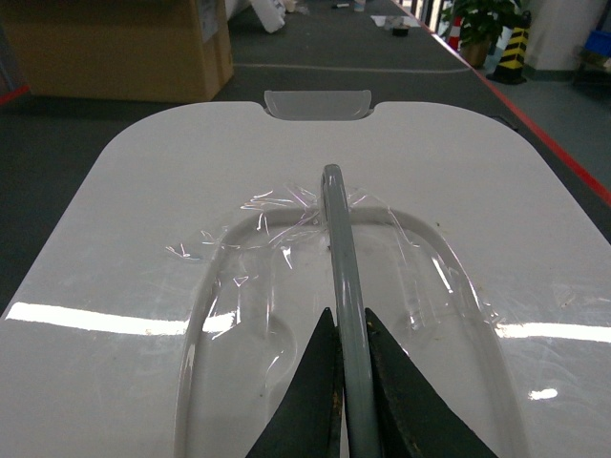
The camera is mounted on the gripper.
Q1. Work out how far the grey handle at pixel (342, 278) is from the camera's viewpoint. (Unit: metres)
A1. 0.096 m from the camera.

Q2. How distant is the grey handle at pixel (342, 278) from the point at (226, 399)? (Unit: metres)
A2. I'd say 0.054 m.

Q3. Depth of the point at (294, 297) from the viewer? (Unit: metres)
A3. The camera is 0.138 m from the point at (294, 297).

Q4. Which one is farther, camera-wise: the point at (278, 278) or the point at (389, 351)?
A4. I think the point at (278, 278).

Q5. If I'm looking through this camera, how far away is the point at (162, 272)? (Unit: metres)
A5. Depth: 0.145 m.

Q6. closest to cam between the point at (162, 234) and the point at (226, 399)?
A6. The point at (226, 399) is in front.

Q7. please estimate depth for the point at (179, 333)
(Unit: metres)
A7. Its depth is about 0.127 m.

